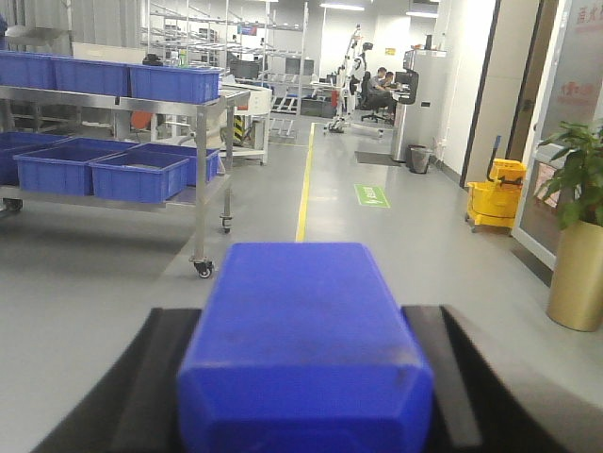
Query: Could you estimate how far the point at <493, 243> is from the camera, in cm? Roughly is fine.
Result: 326 cm
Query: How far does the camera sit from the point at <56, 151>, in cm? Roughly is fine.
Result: 253 cm
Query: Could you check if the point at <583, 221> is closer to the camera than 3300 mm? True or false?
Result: true
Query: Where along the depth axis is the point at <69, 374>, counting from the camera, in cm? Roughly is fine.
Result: 157 cm
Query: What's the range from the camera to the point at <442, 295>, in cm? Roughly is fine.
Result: 243 cm
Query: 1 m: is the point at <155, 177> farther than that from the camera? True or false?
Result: true
